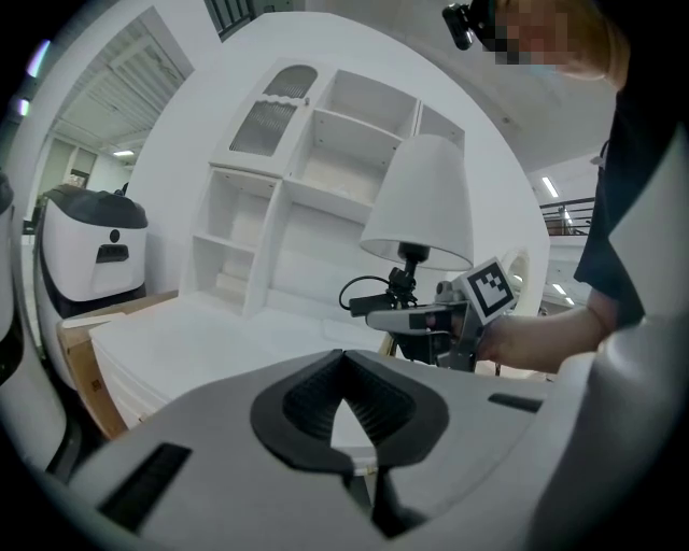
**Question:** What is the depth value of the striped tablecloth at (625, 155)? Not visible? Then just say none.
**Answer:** none

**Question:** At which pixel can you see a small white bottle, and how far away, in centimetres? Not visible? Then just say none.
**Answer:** none

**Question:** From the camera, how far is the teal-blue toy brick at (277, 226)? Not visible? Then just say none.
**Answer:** none

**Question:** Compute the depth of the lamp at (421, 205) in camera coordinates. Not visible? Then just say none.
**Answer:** 17.2 cm

